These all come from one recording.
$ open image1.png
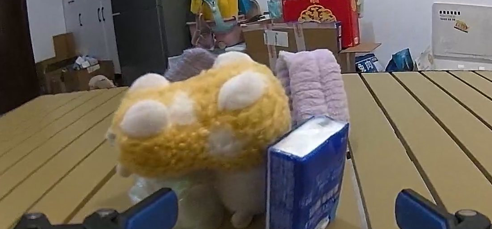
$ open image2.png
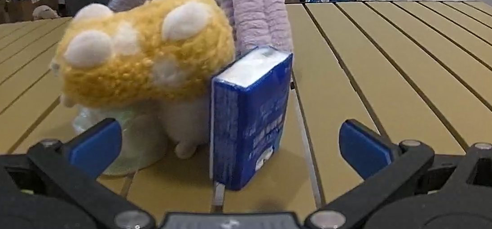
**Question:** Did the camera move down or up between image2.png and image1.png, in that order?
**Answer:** up

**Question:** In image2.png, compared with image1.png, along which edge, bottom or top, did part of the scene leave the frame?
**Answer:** top

